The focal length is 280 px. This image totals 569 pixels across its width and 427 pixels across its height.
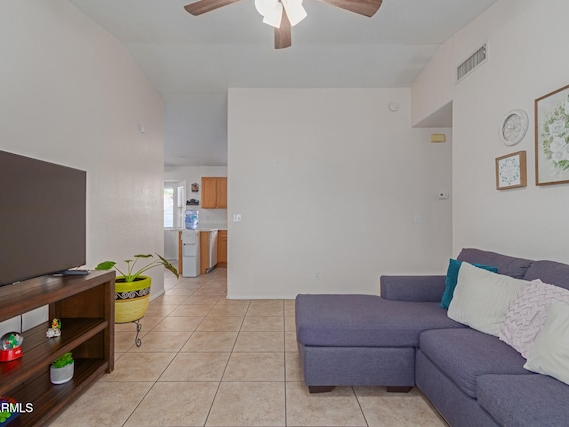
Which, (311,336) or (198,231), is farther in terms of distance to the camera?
(198,231)

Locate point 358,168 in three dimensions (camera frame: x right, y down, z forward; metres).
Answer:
(1.01, -0.62, 3.85)

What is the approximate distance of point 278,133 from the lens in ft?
12.5

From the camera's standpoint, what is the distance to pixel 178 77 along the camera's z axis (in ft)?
11.8

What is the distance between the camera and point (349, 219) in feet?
12.6

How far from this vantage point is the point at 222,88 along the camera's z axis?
3.84 m

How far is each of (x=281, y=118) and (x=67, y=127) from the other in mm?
2408

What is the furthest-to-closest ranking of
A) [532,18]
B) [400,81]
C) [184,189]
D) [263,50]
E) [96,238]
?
[184,189]
[400,81]
[263,50]
[96,238]
[532,18]

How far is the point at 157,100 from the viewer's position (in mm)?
3934

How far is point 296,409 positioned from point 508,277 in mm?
1483

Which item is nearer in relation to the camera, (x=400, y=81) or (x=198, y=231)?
(x=400, y=81)

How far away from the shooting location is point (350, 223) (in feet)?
12.6

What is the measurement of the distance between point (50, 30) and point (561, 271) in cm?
370

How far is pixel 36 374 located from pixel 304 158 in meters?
3.29

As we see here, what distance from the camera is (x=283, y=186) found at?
3.83m

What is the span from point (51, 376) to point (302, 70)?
12.0 feet

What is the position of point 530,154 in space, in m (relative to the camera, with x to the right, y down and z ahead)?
(1.77, -0.43, 2.04)

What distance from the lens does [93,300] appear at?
1.98 m

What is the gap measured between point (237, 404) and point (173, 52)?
3480mm

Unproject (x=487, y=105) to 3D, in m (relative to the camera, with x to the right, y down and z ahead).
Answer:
(1.74, -0.93, 2.42)

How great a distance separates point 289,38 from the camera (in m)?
2.05

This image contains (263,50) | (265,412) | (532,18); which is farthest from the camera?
(263,50)

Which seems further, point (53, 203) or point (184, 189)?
point (184, 189)
